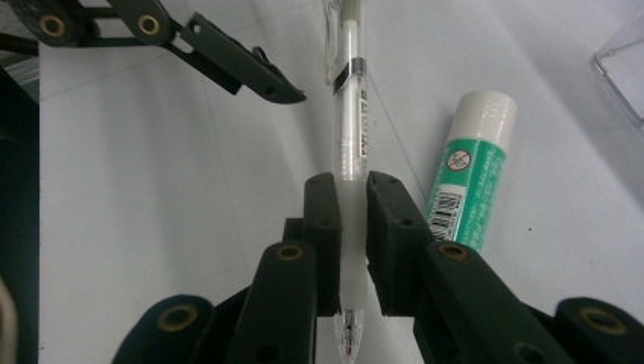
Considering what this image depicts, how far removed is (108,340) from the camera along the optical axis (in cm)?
15.7

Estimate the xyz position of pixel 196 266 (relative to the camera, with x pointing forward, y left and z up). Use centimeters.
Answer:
(16.3, 6.2, -4.2)

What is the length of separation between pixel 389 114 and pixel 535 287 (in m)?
0.10

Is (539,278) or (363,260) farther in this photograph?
(539,278)

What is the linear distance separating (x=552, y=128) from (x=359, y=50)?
0.398ft

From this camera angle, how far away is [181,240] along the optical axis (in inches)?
6.61

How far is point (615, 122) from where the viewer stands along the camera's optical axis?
157 mm

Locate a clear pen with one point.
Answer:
[350,114]

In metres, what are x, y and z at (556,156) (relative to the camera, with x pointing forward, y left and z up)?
(0.155, -0.112, 0.012)

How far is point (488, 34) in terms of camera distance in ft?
0.59

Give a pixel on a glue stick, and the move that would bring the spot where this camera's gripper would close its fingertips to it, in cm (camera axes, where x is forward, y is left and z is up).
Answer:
[473, 173], offset (2.0, -5.2, 1.0)

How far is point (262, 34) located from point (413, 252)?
178 mm

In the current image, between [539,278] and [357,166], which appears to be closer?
[357,166]

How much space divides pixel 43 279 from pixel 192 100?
0.12 metres

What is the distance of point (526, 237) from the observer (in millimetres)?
146

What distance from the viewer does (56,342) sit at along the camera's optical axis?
16.0cm

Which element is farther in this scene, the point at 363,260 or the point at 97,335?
the point at 97,335

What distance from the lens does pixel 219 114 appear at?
18.8cm

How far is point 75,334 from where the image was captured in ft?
0.52
